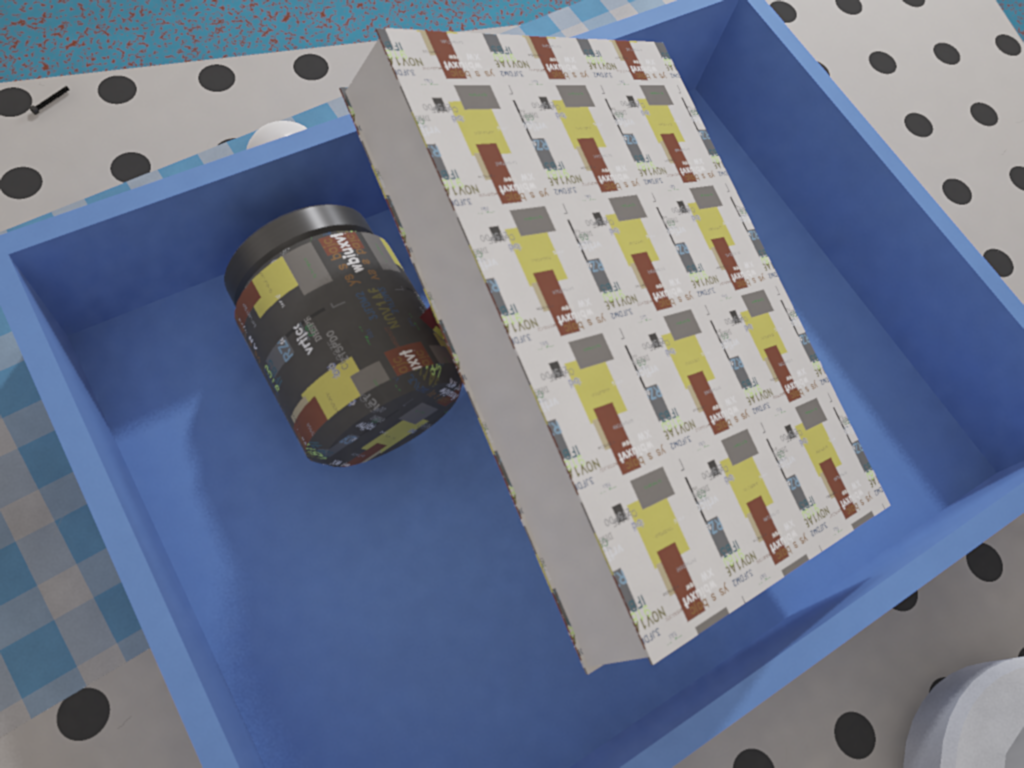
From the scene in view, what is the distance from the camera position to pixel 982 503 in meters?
0.374

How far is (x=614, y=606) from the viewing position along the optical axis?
0.266 m

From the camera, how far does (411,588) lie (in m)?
0.375

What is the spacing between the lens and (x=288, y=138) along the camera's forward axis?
0.374 metres

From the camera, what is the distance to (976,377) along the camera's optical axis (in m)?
0.431

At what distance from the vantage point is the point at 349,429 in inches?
13.26

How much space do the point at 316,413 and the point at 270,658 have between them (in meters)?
0.108

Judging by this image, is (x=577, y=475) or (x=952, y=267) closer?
(x=577, y=475)

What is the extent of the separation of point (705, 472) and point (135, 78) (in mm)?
378

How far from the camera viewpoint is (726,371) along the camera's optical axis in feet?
1.071

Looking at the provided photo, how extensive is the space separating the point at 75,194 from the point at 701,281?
0.317m

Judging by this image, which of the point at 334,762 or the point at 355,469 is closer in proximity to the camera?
the point at 334,762

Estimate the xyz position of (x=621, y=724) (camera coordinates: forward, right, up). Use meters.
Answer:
(0.366, 0.048, -0.148)

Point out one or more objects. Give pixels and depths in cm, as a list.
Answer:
- jar (339, 335): 33.6 cm

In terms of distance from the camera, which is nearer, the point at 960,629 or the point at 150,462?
the point at 150,462

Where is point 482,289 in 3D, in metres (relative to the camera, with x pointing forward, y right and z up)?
(0.280, -0.010, 0.031)

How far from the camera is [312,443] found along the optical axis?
34.3 centimetres

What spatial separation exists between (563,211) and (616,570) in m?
0.130
